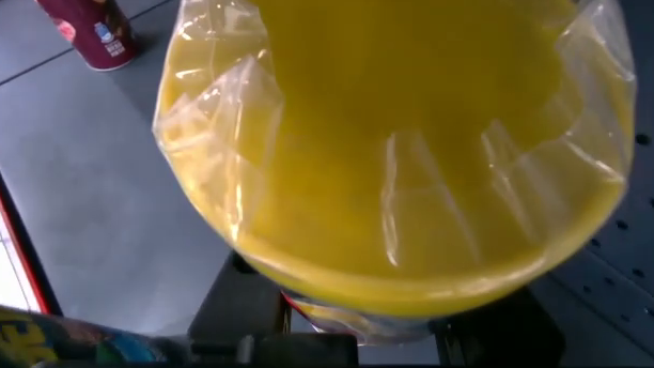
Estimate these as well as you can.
How much distance separates the camera from the spot at (44, 77)? Answer in meters. Format: JSON
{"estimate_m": 0.400}
At what distance from the camera does the spot at (606, 320) appear? Answer in meters. Format: JSON
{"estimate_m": 0.233}
dist the spot at (44, 77) to the spot at (184, 251)? Answer in meters. Format: JSON
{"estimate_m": 0.301}
depth from camera for the spot at (209, 249)
Answer in meters. Format: JSON
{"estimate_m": 0.276}
